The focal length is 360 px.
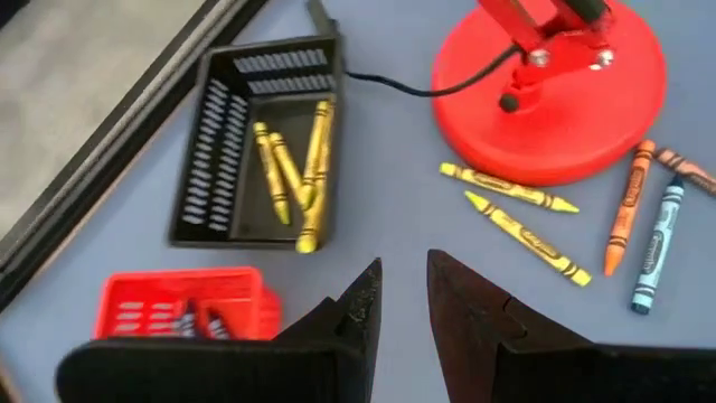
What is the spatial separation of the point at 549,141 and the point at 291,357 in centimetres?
23.6

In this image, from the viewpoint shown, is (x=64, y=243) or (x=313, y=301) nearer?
(x=313, y=301)

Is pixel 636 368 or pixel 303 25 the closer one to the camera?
pixel 636 368

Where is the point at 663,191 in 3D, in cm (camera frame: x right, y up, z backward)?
(19.1, 0.8, -22.6)

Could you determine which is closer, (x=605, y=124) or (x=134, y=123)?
(x=605, y=124)

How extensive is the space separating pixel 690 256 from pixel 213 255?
0.32 meters

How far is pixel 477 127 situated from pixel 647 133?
4.45 inches

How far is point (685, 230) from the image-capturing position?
0.714 feet

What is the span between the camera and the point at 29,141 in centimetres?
146.2

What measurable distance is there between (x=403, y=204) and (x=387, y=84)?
9.5 centimetres

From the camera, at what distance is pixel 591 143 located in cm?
22.1

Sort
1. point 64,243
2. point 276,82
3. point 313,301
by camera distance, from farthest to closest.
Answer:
point 64,243 → point 276,82 → point 313,301

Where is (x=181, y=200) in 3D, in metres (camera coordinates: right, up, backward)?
(-0.123, 0.003, -0.247)

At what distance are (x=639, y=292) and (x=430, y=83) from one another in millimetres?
198

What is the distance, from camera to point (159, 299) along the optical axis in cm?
26.4

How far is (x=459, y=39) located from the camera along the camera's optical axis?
0.26m

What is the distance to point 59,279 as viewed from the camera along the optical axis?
1.036 feet

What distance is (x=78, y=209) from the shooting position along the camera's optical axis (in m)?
0.32

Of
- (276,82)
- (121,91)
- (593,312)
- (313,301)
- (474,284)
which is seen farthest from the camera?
(121,91)

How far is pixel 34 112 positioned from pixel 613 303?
6.736 ft

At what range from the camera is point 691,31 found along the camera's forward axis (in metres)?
0.25

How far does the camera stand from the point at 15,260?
30.9 cm

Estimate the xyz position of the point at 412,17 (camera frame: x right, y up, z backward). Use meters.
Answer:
(0.044, 0.160, -0.307)
